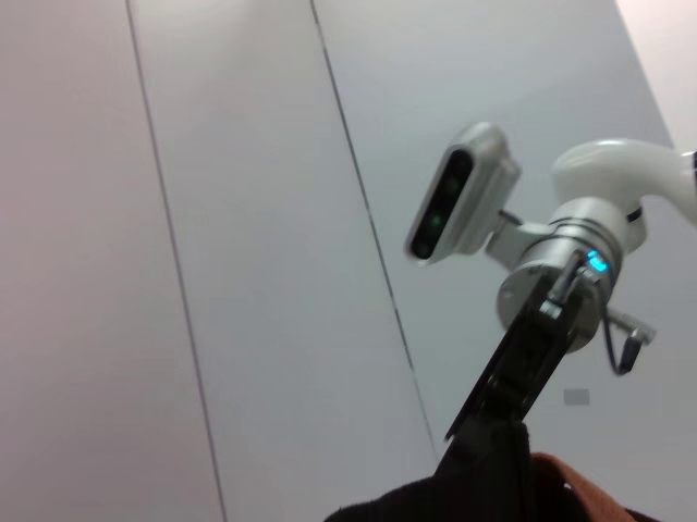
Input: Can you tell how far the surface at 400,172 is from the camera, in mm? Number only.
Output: 1011
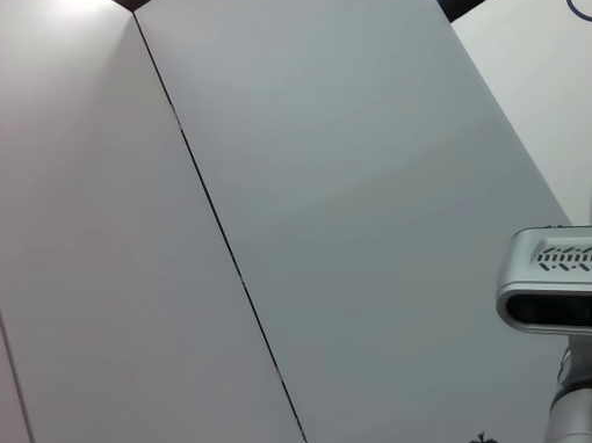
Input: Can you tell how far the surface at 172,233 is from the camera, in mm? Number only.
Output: 891
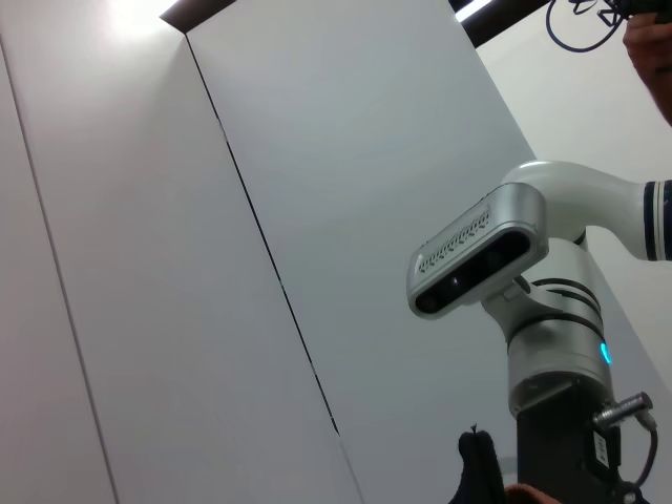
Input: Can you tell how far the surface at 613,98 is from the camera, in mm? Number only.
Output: 2673
